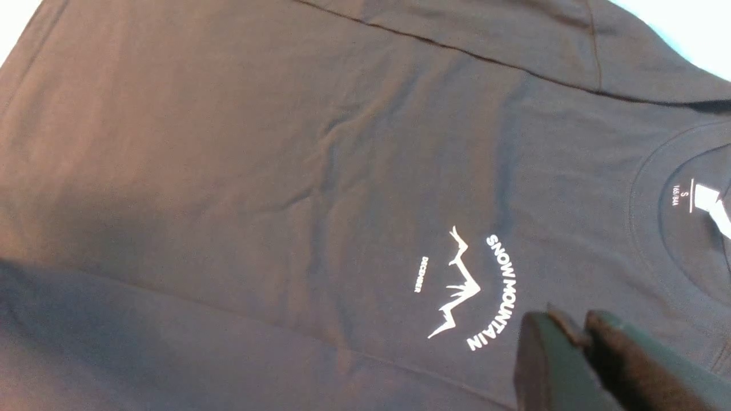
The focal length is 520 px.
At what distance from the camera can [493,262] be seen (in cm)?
38.2

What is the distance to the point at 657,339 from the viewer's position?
361 millimetres

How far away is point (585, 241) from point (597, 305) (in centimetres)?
4.7

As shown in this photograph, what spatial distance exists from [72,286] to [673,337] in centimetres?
43.7

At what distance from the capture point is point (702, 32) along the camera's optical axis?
17.27 inches

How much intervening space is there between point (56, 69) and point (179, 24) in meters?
0.11

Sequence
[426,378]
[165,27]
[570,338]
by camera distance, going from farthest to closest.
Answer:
[165,27]
[426,378]
[570,338]

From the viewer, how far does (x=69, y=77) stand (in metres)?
0.45

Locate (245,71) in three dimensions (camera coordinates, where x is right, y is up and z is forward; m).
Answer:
(-0.100, 0.121, 0.446)

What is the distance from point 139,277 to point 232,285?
72 millimetres

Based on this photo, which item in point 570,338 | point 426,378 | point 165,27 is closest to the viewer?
point 570,338

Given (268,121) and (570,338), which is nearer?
(570,338)

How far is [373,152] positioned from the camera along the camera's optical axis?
1.365 feet

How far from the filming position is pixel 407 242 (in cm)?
39.0

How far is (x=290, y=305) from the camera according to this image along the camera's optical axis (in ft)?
1.25

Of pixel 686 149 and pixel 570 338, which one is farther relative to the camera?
pixel 686 149

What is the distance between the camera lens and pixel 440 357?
364 mm

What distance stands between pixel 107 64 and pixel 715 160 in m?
0.51

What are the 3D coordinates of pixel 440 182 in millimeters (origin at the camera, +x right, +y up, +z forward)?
(62, 23, 405)

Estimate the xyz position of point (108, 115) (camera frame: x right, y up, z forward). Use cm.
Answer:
(-21.3, 8.1, 43.8)

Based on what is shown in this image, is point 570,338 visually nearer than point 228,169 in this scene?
Yes

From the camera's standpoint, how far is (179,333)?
38.1 centimetres
